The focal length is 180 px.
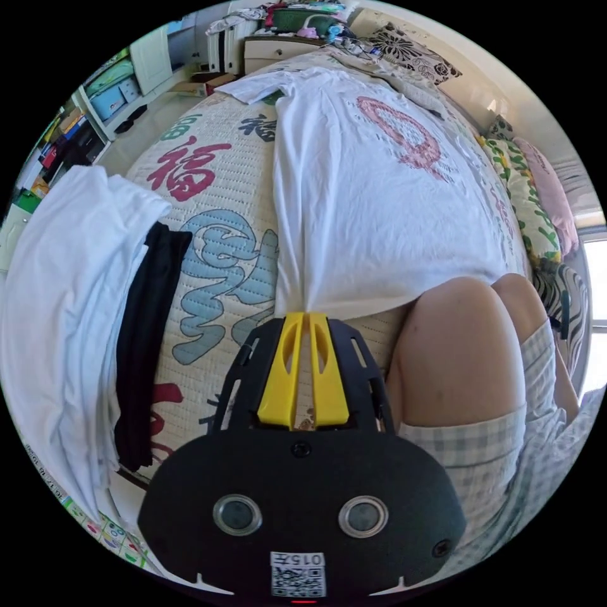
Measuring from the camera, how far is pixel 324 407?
63 mm

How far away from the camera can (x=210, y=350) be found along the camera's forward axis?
0.530 ft

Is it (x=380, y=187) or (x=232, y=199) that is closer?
(x=232, y=199)

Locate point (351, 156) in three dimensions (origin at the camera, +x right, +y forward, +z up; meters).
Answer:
(0.064, 0.190, 0.215)

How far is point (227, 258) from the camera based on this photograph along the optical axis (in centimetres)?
16.8

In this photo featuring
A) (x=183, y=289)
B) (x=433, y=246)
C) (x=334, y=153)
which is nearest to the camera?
(x=183, y=289)

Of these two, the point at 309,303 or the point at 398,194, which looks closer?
the point at 309,303

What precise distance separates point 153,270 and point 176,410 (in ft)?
0.490

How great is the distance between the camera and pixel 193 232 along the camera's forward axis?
15.9cm

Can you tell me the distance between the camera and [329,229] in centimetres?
18.3

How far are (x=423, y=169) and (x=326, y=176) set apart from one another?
0.224m

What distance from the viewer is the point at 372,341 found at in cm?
20.7

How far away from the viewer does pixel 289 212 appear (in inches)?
6.88

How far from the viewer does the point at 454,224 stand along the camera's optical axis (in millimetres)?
235

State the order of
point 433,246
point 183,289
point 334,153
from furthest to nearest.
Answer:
point 433,246, point 334,153, point 183,289

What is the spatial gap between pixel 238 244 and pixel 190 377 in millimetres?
149

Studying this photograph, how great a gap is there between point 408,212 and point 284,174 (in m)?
0.178

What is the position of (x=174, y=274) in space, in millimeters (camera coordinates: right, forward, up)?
(-128, 143, 34)

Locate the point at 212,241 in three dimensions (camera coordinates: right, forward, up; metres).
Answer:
(-0.098, 0.164, 0.071)

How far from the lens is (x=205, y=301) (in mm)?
162

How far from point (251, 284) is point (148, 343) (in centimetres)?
12.2

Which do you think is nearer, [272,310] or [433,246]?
[272,310]

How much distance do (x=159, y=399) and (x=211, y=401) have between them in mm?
67
